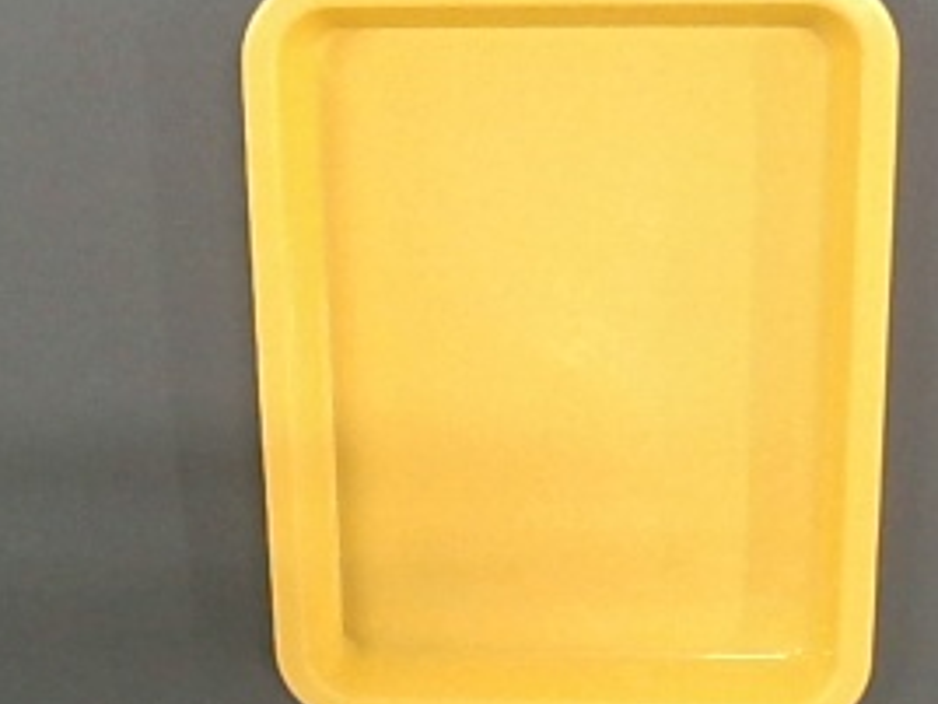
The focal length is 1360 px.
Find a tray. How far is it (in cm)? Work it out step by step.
Position in the image: (575, 208)
Edges: (260, 352), (883, 352)
Span in pixels = 883 − 260 = 623 px
True span ≈ 26.5 cm
Depth = focal length × true span / span in pixels = 1360 × 26.5 / 623 = 57.8 cm
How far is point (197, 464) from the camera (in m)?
0.625
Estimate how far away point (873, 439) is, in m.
0.582
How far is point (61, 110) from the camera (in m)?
0.595
